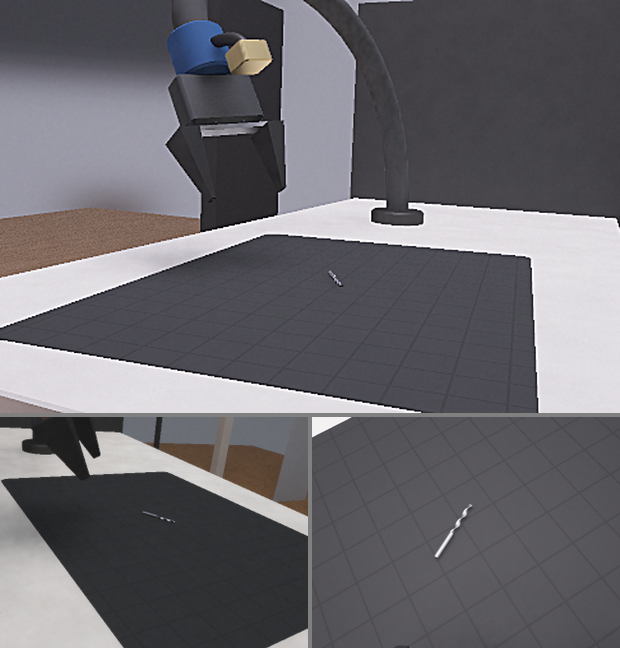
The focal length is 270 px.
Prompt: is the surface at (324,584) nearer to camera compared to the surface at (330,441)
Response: Yes.

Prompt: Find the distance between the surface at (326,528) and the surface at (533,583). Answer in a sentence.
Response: It comes to 18.9 cm.

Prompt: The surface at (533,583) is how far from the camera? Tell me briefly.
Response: Roughly 20.2 cm.

